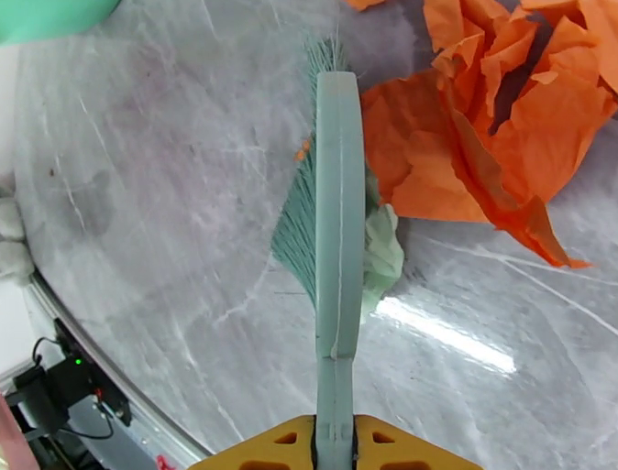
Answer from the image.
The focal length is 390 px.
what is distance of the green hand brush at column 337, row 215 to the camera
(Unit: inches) Approximately 2.9in.
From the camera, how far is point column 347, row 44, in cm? Estimated at 15.5cm.
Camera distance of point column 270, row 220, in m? It's about 0.205m away.
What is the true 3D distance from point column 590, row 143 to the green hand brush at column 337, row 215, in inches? I'd say 4.4in.
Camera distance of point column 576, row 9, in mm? It's 94mm away.
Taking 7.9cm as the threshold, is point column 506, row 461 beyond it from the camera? Yes.
